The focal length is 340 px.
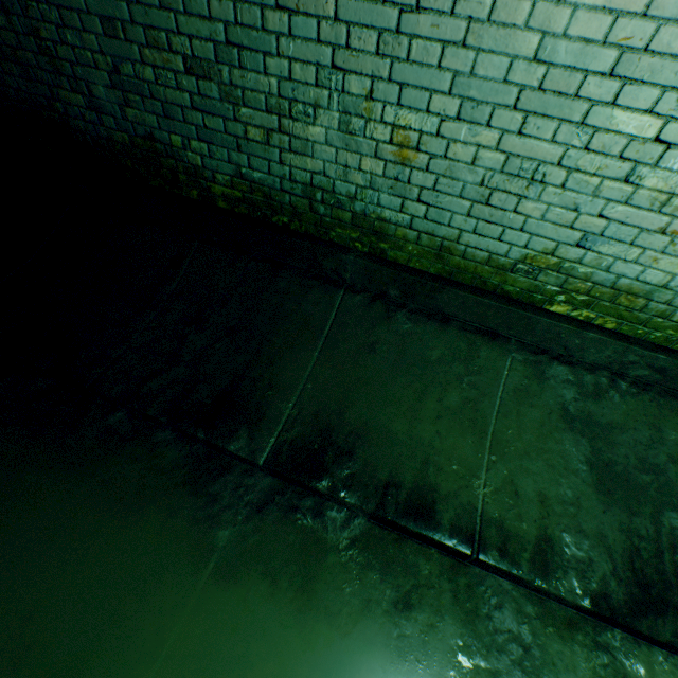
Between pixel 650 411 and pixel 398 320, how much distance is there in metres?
1.70

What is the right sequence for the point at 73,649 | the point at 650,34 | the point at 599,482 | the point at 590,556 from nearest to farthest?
the point at 650,34 → the point at 73,649 → the point at 590,556 → the point at 599,482

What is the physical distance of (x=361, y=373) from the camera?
2.35 m

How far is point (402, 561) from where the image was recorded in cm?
183

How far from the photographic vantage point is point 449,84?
5.40ft

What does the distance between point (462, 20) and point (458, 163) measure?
1.93 feet

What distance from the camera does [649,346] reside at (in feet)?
7.02

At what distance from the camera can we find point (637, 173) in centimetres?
162

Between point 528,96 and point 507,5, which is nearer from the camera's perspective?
point 507,5

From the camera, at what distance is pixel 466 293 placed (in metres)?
2.29

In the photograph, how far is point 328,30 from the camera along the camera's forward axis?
1.67 meters

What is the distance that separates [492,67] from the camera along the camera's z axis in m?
1.55

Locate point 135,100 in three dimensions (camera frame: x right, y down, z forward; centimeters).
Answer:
(-138, -162, 230)

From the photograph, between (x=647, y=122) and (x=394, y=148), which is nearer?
(x=647, y=122)

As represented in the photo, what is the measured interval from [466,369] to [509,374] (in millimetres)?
279

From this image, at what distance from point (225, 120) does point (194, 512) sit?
7.81 feet

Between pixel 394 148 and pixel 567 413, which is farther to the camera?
pixel 567 413

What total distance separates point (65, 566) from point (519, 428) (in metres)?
2.62

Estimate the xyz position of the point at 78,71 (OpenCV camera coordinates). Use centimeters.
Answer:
(-177, -182, 230)

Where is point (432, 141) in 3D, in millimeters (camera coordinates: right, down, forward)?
(509, -1072, 1839)

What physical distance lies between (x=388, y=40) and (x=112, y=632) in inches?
119

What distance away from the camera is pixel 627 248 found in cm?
186

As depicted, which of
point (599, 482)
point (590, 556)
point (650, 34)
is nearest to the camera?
point (650, 34)
